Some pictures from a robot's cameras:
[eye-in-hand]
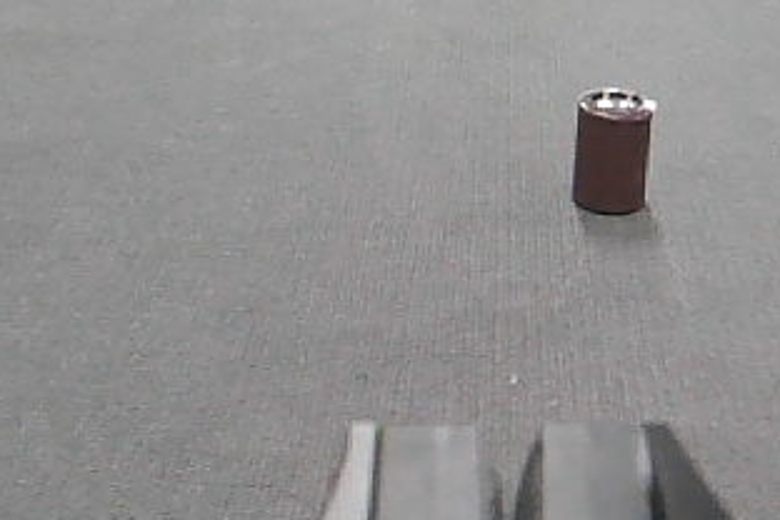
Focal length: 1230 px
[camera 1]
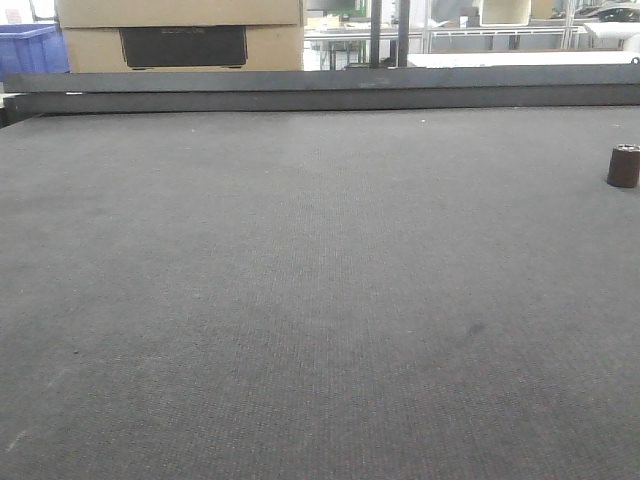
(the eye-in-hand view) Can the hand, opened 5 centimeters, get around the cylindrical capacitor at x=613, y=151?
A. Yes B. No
A
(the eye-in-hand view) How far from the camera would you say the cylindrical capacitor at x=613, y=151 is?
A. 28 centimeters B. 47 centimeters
B
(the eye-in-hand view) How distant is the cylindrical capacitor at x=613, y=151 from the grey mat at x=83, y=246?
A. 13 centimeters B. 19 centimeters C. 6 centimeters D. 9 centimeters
B
